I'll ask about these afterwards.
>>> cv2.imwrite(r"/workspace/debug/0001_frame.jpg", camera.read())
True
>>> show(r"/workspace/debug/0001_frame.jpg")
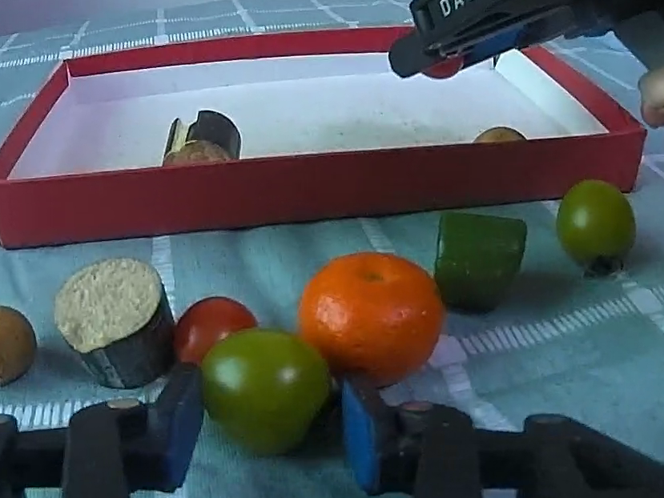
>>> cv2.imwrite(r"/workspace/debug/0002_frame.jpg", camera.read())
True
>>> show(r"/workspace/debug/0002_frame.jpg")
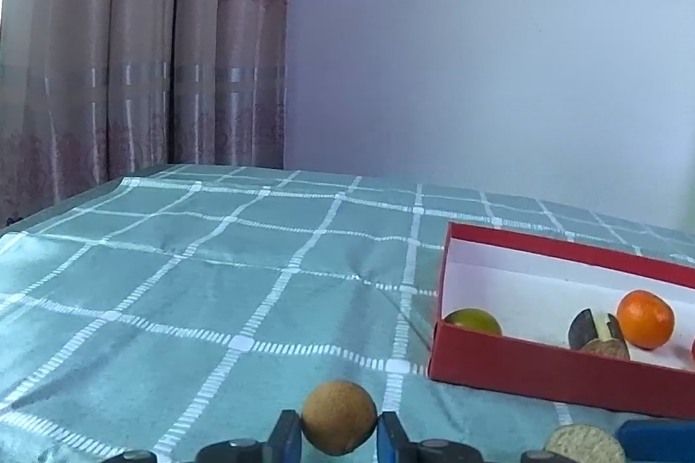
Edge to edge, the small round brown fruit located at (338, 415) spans 1.0 in.
